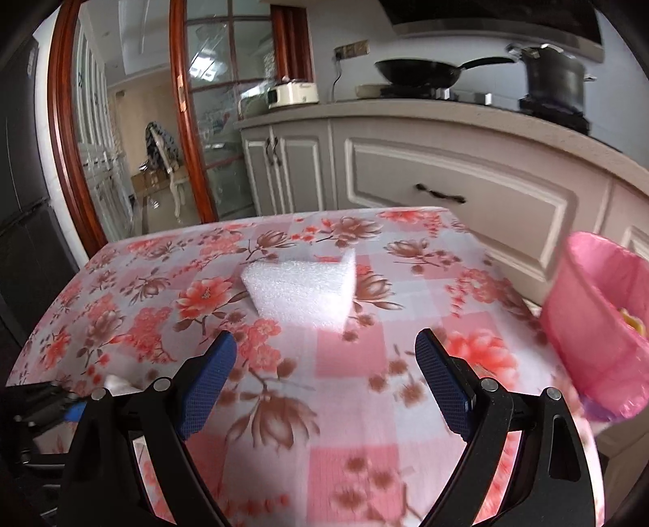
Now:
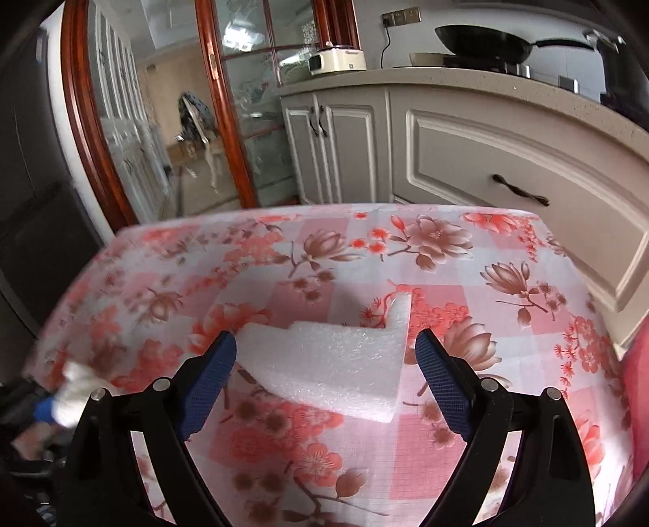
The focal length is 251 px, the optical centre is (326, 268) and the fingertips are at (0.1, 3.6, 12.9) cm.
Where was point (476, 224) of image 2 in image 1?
[388, 218]
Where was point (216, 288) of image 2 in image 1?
[195, 271]
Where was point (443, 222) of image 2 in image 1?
[361, 219]
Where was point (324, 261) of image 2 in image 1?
[271, 249]
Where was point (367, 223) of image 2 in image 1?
[303, 224]
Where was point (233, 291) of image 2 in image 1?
[207, 271]
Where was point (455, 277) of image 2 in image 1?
[363, 250]
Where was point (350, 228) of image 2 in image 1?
[291, 228]
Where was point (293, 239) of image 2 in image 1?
[249, 237]
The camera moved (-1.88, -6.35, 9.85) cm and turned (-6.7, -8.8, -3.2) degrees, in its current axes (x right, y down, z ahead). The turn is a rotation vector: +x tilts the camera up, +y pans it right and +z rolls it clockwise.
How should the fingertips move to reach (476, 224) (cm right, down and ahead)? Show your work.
Match in image 1: (388, 218)
Lens distortion: too large to triangulate
Depth ~ 26.2 cm
Right of the camera ~ 18.2 cm
Down from the camera ~ -5.3 cm
From the fingertips = (right, down, depth) - fingertips = (18.2, -5.3, 26.2) - (0.1, 3.6, 12.9) = (18.1, -8.9, 13.3) cm
Between the fingers? no
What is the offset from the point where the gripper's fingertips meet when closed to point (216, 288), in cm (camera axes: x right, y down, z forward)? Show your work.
Match in image 1: (195, 271)
Lens distortion: large, but it mostly cancels out here
Corrected for the turn = (195, 271) rotated by (6.7, 8.8, 3.2) degrees = (241, 236)
Disparity in y = 236 - 288 = -52 px
Pixels from centre = 236 - 268 = -32 px
Depth = (focal length * move down - pixels from centre * move ahead) / disparity = (251 * (-6.35) - (-32) * 9.85) / (-52) = (-1593.85 - (-315.2)) / (-52) = -1278.65 / (-52) = 24.6 cm
Right of the camera ~ -11.6 cm
Down from the camera ~ 2.2 cm
From the fingertips = (right, down, depth) - fingertips = (-11.6, 2.2, 24.6) - (0.1, 3.6, 12.9) = (-11.7, -1.4, 11.7) cm
Between the fingers? no
